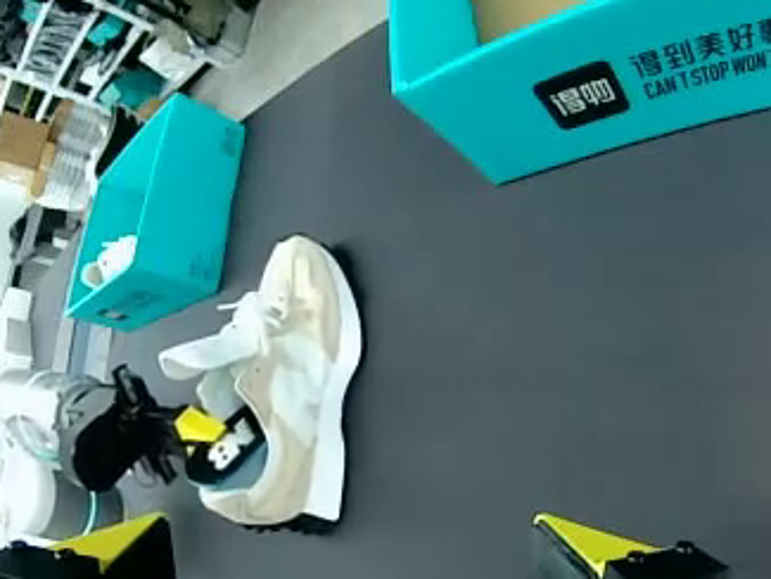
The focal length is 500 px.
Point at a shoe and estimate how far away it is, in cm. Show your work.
Location: (285, 357)
Endpoints: (246, 296), (313, 516)
Size in the image = √((313 - 246)² + (516 - 296)²) = 230 px
True size ≈ 21.0 cm
Distance from the camera = focal length · true size / size in the image = 500 · 21.0 / 230 = 45.7 cm
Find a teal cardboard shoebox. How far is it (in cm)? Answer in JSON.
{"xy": [691, 5], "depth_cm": 18.3}
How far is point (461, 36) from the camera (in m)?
0.408
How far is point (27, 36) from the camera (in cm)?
263.3
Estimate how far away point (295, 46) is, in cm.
240.0
